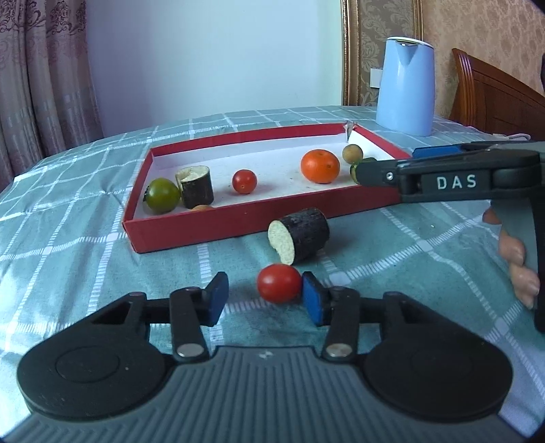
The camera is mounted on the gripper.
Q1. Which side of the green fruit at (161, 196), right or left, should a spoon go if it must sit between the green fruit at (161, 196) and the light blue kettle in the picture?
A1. right

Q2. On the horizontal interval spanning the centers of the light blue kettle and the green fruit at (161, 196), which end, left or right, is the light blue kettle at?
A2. right

